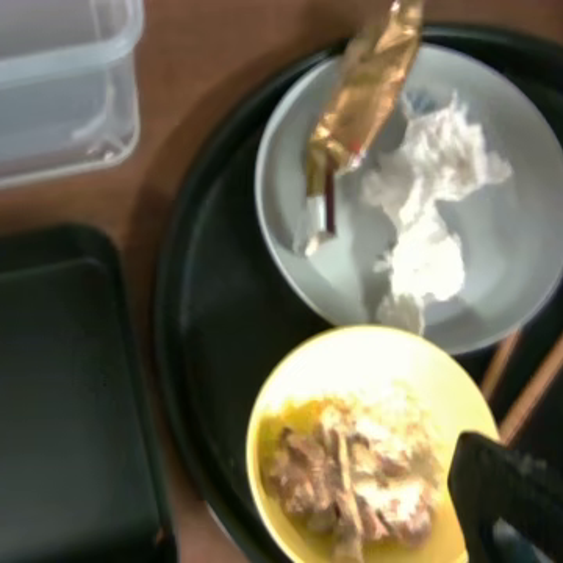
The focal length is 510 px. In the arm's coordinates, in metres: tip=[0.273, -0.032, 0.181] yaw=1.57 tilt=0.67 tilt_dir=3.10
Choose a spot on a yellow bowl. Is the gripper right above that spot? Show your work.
Yellow bowl: pixel (354, 358)
Going straight down, the gripper lands at: (191, 418)
Offset right in the image: about 0.082 m
Offset up in the image: about 0.031 m
Image right, in the arm's axes = (cos(yaw), sin(yaw)) = (cos(1.57), sin(1.57)) = (0.001, 1.000)
Image up, in the arm's axes = (-sin(yaw), cos(yaw)) = (-1.000, 0.001)
Move = offset right * image right + offset up * image up = 0.082 * (0.001, 1.000) + 0.031 * (-1.000, 0.001) = (-0.031, 0.082) m
Target = tip + move = (0.273, -0.032) + (-0.031, 0.082) = (0.242, 0.050) m
Length of the move = sqrt((-0.031)^2 + 0.082^2) = 0.088 m
Lined up (within 0.02 m)? 0.088 >= 0.02, so no
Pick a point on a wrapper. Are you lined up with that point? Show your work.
Wrapper: pixel (379, 60)
Going straight down, the gripper lands at: (191, 418)
Offset right in the image: about 0.104 m
Offset up in the image: about 0.201 m
Image right, in the arm's axes = (cos(yaw), sin(yaw)) = (cos(1.57), sin(1.57)) = (0.001, 1.000)
Image up, in the arm's axes = (-sin(yaw), cos(yaw)) = (-1.000, 0.001)
Move = offset right * image right + offset up * image up = 0.104 * (0.001, 1.000) + 0.201 * (-1.000, 0.001) = (-0.201, 0.104) m
Target = tip + move = (0.273, -0.032) + (-0.201, 0.104) = (0.072, 0.072) m
Length of the move = sqrt((-0.201)^2 + 0.104^2) = 0.226 m
Lined up (within 0.02 m)? 0.226 >= 0.02, so no
